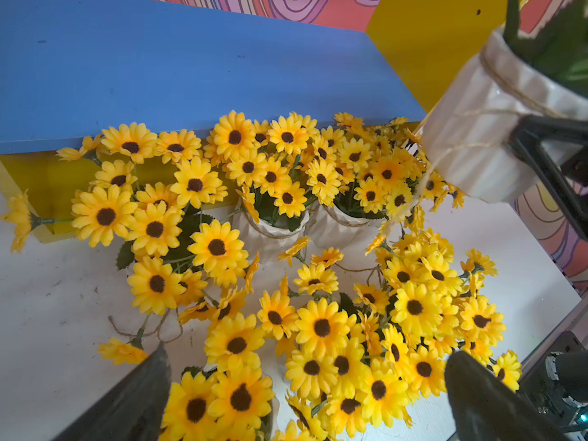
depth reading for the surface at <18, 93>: 22.2 cm.
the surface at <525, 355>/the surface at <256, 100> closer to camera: The surface at <256, 100>.
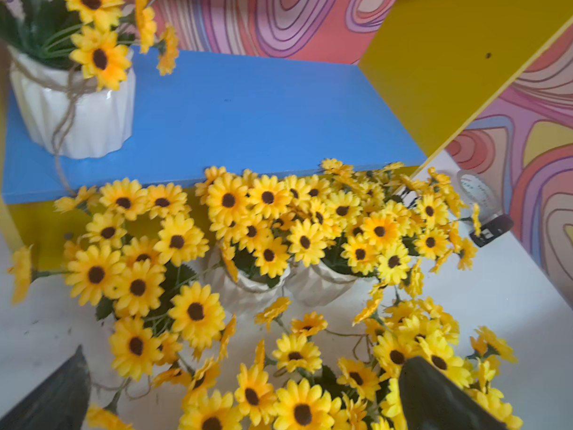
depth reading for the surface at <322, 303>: 42.8 cm.
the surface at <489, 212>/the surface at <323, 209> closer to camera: The surface at <323, 209>.
